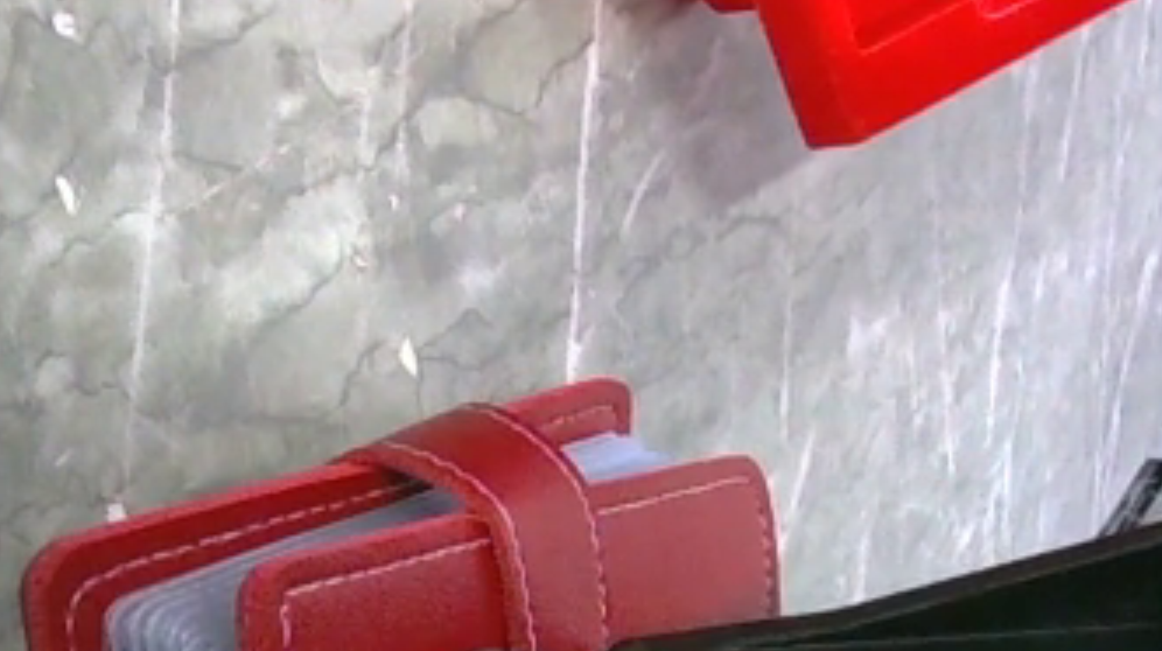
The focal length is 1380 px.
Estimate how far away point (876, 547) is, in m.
0.31
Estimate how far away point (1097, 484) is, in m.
0.50
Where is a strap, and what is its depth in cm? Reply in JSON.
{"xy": [477, 453], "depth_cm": 15.5}
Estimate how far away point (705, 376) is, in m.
0.23
